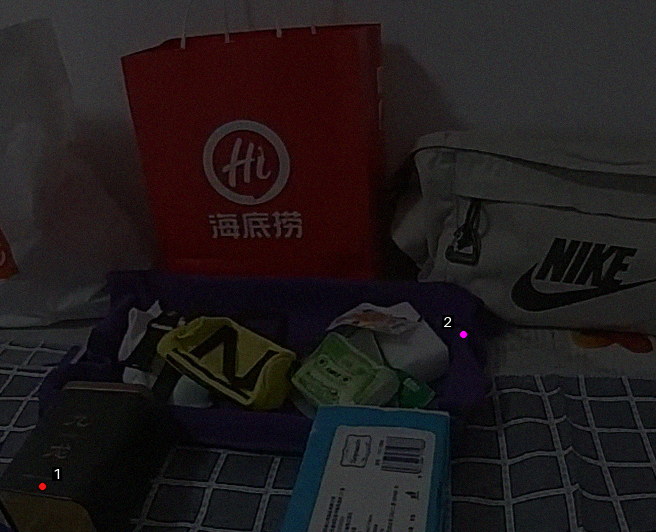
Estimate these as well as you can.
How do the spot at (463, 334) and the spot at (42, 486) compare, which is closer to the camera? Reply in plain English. The spot at (42, 486) sits closer.
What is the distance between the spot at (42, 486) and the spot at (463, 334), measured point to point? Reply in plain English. Roughly 352 millimeters.
